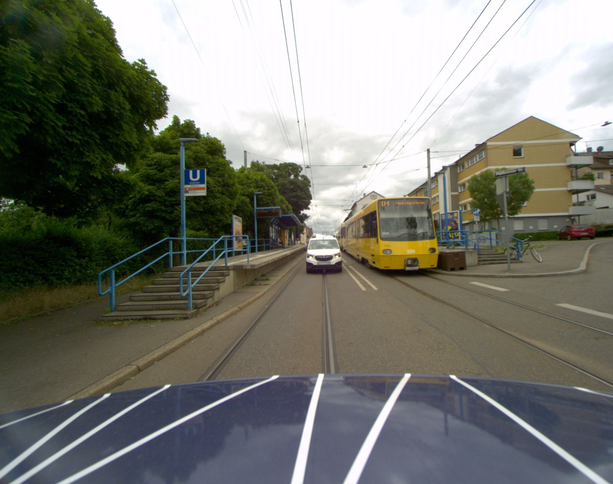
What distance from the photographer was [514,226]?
90.2 feet

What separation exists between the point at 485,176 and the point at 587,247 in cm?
761

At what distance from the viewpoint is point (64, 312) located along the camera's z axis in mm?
6869

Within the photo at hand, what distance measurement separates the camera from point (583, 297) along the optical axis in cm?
593

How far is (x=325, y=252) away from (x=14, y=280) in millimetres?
10448

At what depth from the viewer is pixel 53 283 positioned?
7.82 m

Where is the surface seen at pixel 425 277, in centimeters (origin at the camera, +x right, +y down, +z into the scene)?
(508, 153, 1057)

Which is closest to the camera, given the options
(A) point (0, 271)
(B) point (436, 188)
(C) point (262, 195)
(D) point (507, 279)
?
(A) point (0, 271)

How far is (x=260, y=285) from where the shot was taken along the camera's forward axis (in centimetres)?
981

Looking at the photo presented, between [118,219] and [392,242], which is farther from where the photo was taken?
[118,219]

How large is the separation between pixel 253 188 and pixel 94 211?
11.6m

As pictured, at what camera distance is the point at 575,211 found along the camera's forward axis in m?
26.2

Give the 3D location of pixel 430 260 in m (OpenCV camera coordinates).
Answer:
(5.11, 0.77, 10.19)

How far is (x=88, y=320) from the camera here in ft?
20.2

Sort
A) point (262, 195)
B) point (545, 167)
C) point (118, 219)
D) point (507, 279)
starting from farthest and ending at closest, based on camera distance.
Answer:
point (545, 167), point (262, 195), point (118, 219), point (507, 279)

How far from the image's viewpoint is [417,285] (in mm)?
8950

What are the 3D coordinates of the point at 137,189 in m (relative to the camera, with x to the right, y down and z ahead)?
(-4.73, -1.48, 7.57)

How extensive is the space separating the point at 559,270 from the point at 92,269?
16.5 m

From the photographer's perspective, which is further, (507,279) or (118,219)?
(118,219)

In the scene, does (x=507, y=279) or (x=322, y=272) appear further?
(x=322, y=272)

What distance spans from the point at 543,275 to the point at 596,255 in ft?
25.1

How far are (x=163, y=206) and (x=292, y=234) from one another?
29.5m

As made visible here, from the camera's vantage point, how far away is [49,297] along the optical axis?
7.47 metres
